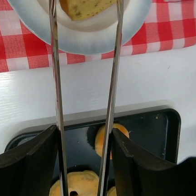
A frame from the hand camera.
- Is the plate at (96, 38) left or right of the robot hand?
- Right
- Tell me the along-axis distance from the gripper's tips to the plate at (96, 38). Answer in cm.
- 15.4 cm
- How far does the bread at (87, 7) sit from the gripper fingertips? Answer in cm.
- 15.5 cm
